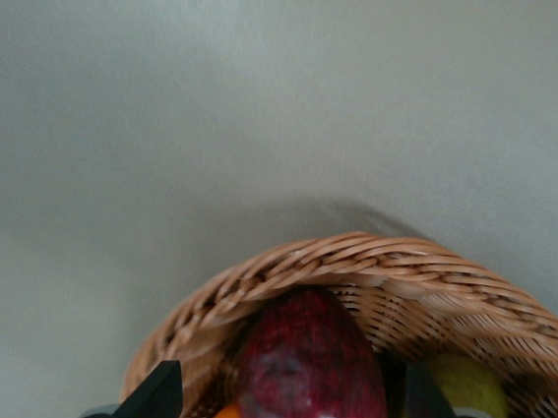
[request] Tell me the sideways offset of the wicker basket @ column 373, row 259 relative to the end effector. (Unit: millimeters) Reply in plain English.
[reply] The sideways correction needed to align the end effector with the wicker basket @ column 373, row 259 is 34 millimeters to the right.
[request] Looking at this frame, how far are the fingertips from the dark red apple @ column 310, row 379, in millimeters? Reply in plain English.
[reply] Distance from the claw tips to the dark red apple @ column 310, row 379 is estimated at 7 millimeters.
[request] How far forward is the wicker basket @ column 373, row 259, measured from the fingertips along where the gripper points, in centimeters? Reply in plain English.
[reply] The remaining forward travel before the fingers are even with the wicker basket @ column 373, row 259 is 0.7 centimeters.
